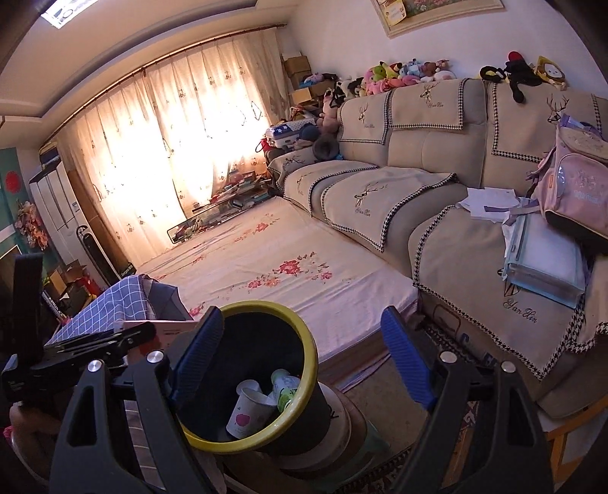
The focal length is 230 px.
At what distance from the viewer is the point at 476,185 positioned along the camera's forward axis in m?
0.858

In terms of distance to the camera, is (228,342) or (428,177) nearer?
(228,342)

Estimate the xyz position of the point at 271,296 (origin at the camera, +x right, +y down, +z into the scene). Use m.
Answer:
(-0.141, 0.224, 1.076)

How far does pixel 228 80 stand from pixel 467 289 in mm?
2849

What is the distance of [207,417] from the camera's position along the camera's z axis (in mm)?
265

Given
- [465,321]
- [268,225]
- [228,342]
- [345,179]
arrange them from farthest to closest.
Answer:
[268,225] → [345,179] → [465,321] → [228,342]

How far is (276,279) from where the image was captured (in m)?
1.176

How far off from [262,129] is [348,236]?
6.353 ft

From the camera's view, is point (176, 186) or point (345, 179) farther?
point (176, 186)

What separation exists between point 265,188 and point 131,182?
1600 millimetres

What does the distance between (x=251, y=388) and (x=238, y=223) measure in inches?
74.90

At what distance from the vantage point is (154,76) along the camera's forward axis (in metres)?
1.681

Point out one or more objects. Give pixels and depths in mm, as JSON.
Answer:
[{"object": "sheer cream floral curtains", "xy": [163, 151], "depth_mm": 2106}]

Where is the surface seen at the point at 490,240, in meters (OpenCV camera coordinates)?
(0.527, -0.022, 0.497)

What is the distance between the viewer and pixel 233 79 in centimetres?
207.0

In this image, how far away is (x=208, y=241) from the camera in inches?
77.72

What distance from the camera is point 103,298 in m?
0.370

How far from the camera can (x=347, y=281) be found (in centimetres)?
99.8
